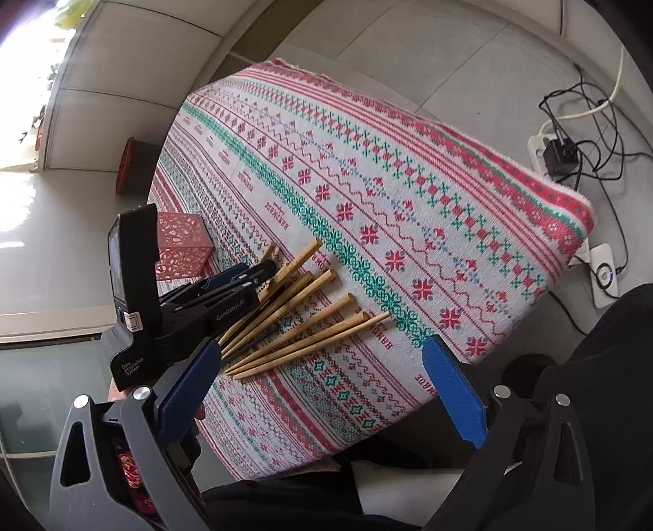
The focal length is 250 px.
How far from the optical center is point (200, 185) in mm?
302

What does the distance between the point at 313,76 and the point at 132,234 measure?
247mm

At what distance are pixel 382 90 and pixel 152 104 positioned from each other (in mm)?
1017

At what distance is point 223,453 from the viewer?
325 mm

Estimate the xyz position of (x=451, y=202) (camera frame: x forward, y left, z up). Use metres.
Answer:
(0.151, -0.088, 0.046)

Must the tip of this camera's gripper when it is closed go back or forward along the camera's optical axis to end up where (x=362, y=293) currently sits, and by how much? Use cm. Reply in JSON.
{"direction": "forward", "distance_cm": 6.3}

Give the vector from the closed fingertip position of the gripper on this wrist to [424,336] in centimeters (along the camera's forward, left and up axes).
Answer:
(3.8, -7.2, -1.2)

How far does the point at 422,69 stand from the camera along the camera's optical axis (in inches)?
14.33

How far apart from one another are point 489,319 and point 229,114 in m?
0.363

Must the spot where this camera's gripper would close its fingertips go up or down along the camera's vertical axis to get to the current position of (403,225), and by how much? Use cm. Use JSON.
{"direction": "up", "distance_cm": 6.8}

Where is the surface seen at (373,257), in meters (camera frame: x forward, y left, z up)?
(0.186, -0.038, 0.010)

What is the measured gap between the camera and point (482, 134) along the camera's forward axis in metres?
0.328

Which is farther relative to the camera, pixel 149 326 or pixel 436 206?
pixel 436 206

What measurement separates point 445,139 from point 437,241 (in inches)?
3.21

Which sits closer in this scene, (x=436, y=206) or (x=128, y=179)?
(x=436, y=206)

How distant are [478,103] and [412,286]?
417 mm

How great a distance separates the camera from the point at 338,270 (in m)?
0.202

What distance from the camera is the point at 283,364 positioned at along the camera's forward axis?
23.6cm

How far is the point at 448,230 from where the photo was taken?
0.505 ft

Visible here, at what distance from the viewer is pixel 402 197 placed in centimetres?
16.9

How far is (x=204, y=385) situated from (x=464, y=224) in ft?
0.570

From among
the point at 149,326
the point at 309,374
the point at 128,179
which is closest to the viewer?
the point at 149,326

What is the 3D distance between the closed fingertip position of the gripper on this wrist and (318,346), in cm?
8.7

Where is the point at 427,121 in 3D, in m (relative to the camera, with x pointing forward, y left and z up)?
(0.170, -0.088, 0.124)

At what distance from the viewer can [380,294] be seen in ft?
0.605

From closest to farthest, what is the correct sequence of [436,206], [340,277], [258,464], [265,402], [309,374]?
1. [436,206]
2. [340,277]
3. [309,374]
4. [265,402]
5. [258,464]
